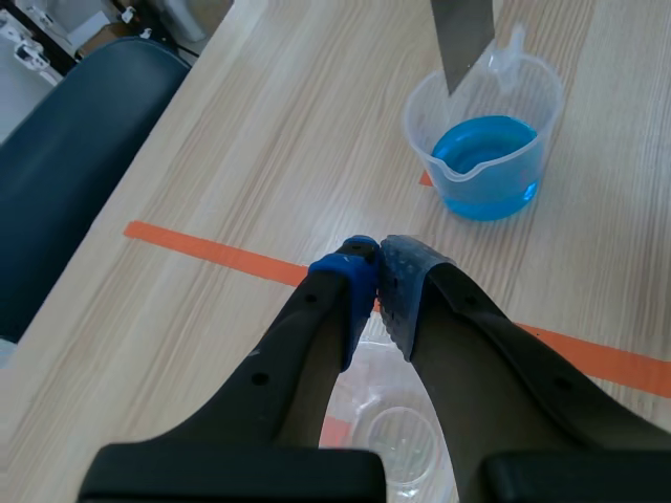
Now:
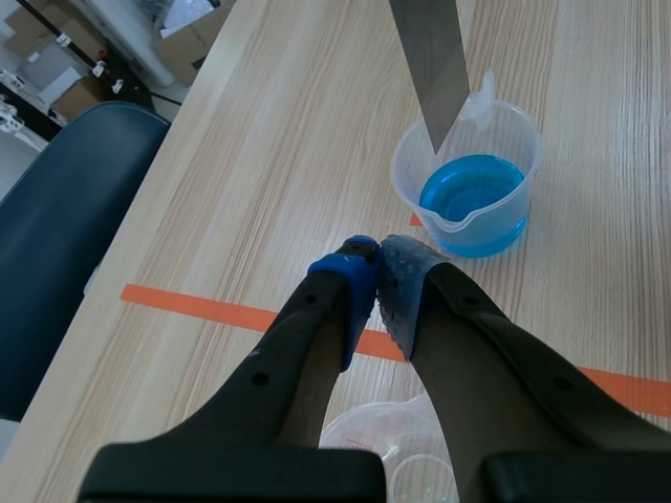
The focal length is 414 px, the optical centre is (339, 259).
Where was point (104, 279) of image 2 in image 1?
[110, 214]
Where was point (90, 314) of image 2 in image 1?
[94, 247]
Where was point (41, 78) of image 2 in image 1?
[70, 19]
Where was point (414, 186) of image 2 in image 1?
[428, 137]
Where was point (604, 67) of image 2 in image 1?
[644, 37]
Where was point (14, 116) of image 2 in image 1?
[40, 54]
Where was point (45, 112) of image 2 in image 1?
[72, 54]
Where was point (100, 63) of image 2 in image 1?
[129, 9]
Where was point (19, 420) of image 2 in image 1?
[16, 342]
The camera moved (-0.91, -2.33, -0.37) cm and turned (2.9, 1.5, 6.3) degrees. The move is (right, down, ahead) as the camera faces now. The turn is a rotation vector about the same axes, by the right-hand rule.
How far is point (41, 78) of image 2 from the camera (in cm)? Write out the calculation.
Same point in image 1: (70, 19)
Lens distortion: small
Corrected for the turn = (70, 19) rotated by (-2.9, -1.5, -6.3) degrees = (38, 73)
Shift in y = 73 − 78 = -5 px, too small to triangulate
Depth ≈ 194.8 cm
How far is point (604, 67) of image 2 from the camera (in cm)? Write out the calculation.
Same point in image 1: (644, 37)
Lens distortion: small
Corrected for the turn = (644, 37) rotated by (-2.9, -1.5, -6.3) degrees = (596, 37)
Shift in y = 37 − 67 = -30 px
Pixels from centre = 37 − 259 = -222 px
Depth = (focal length × move down − pixels from centre × move ahead) ÷ shift = (414 × (-2.33) − (-222) × (-0.37)) ÷ (-30) = (-964.62 − 82.14) ÷ (-30) = -1046.76 ÷ (-30) = 34.9 cm
